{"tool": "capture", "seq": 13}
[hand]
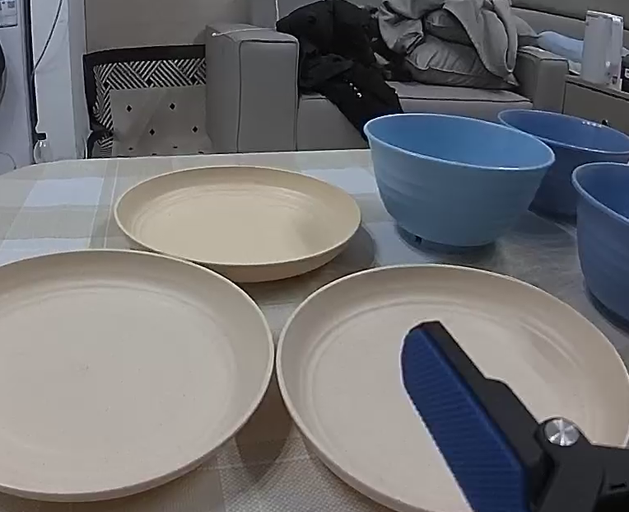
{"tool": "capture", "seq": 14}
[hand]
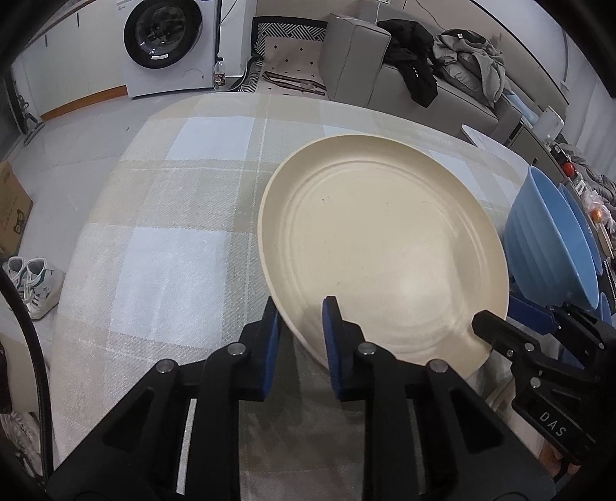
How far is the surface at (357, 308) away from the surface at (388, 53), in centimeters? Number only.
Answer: 176.4
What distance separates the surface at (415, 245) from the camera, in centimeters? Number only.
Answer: 17.5
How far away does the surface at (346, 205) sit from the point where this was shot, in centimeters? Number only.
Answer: 18.3
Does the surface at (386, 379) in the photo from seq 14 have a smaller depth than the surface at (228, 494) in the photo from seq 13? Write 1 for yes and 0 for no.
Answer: 1
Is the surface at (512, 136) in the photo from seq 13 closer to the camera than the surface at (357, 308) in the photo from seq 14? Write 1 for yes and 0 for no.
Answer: 0
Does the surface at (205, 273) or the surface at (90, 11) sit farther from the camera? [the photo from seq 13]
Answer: surface at (90, 11)
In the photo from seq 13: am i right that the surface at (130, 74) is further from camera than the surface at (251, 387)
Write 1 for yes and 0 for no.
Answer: 1
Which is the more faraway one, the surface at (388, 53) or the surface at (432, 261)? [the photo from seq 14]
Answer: surface at (388, 53)
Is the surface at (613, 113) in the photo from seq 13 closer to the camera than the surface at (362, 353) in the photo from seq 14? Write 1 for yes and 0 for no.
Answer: 0
